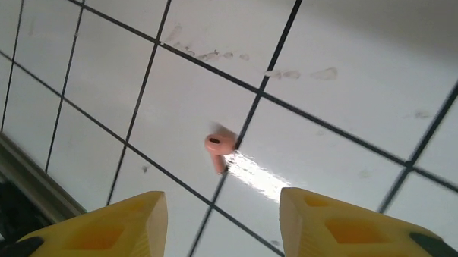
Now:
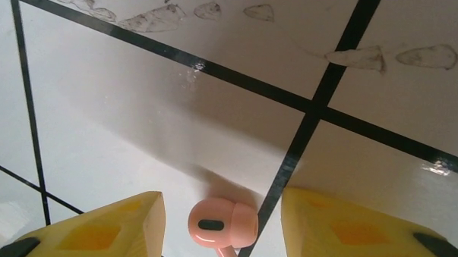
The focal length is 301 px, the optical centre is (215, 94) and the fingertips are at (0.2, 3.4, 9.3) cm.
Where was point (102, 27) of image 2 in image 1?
[188, 58]
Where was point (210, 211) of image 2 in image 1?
[215, 137]
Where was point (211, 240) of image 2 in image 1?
[213, 149]
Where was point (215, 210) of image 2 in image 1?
[217, 137]
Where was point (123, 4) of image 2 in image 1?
[199, 50]
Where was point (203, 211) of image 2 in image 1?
[212, 136]
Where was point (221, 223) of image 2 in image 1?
[218, 141]
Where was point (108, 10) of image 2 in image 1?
[193, 51]
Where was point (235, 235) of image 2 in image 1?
[223, 147]
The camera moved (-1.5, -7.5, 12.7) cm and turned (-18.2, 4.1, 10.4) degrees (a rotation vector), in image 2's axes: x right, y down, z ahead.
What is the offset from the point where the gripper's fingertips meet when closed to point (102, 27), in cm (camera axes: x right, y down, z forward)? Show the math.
In image 1: (188, 58)
Lens distortion: small
Without the rotation = (188, 58) rotated by (18.2, -4.1, -10.4) degrees = (146, -38)
Disparity in y = -38 - 27 = -65 px
Pixels from centre = -38 - 94 = -132 px
Depth = (focal length × move down - pixels from centre × move ahead) / disparity = (301 × (-7.5) - (-132) × 12.7) / (-65) = (-2257.5 - (-1676.4)) / (-65) = -581.1 / (-65) = 8.9 cm
Right of the camera = (x - centre x) × depth / focal length = (102 - 215) × 8.9 / 301 = -3.3 cm
Down from the camera = (y - centre y) × depth / focal length = (27 - 94) × 8.9 / 301 = -2.0 cm
From the fingertips = (right, down, depth) - fingertips = (-3.3, -2.0, 8.9) - (0.2, 3.4, 9.3) = (-3.5, -5.4, -0.4) cm
Between the fingers? no
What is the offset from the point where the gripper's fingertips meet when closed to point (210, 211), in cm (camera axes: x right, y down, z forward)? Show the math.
In image 1: (215, 137)
Lens distortion: small
Without the rotation = (215, 137) rotated by (18.2, -4.1, -10.4) degrees = (192, 42)
Disparity in y = 42 - 211 = -169 px
Pixels from centre = 42 - 94 = -52 px
Depth = (focal length × move down - pixels from centre × move ahead) / disparity = (301 × (-7.5) - (-52) × 12.7) / (-169) = (-2257.5 - (-660.4)) / (-169) = -1597.1 / (-169) = 9.5 cm
Right of the camera = (x - centre x) × depth / focal length = (210 - 215) × 9.5 / 301 = -0.2 cm
Down from the camera = (y - centre y) × depth / focal length = (211 - 94) × 9.5 / 301 = 3.7 cm
From the fingertips = (right, down, depth) - fingertips = (-0.2, 3.7, 9.5) - (0.2, 3.4, 9.3) = (-0.4, 0.3, 0.2) cm
Between the fingers? yes
